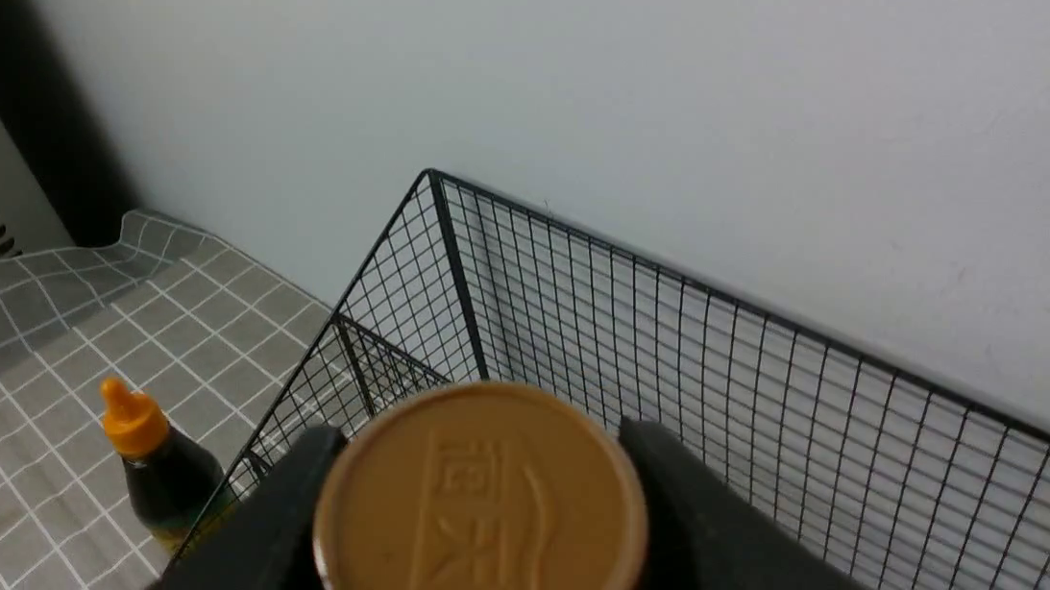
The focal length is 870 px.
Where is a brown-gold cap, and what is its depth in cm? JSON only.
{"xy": [484, 497], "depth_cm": 8.8}
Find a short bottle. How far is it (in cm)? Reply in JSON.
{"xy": [172, 471], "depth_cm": 52.5}
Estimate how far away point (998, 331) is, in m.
0.318
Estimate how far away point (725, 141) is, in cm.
34.1
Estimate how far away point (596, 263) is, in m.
0.467
